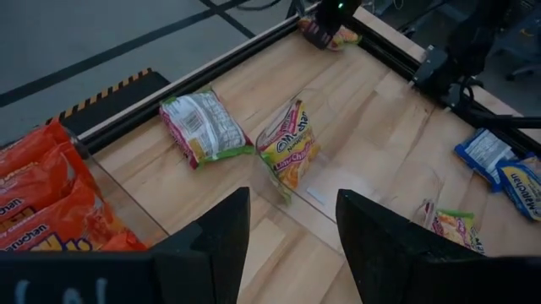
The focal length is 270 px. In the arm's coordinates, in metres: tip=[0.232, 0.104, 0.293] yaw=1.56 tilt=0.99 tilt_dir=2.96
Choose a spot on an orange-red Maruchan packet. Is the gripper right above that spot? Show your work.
Orange-red Maruchan packet: pixel (25, 151)
Where the gripper would land: (222, 302)
Offset right in the picture ≈ -0.225 m
Offset up in the picture ≈ 0.116 m
Picture right, in the arm's axes = (cos(yaw), sin(yaw)) = (cos(1.56), sin(1.56)) = (0.011, 1.000)
Picture up, in the arm's axes = (-sin(yaw), cos(yaw)) = (-1.000, 0.011)
Move = offset right × picture right + offset up × picture up = -0.225 × (0.011, 1.000) + 0.116 × (-1.000, 0.011) = (-0.118, -0.224) m
Target = tip + move = (0.232, 0.104) + (-0.118, -0.224) = (0.114, -0.120) m
Distance to move = √((-0.118)² + (-0.224)²) = 0.253 m
Lined up (within 0.02 m)? 0.253 ≥ 0.02, so no
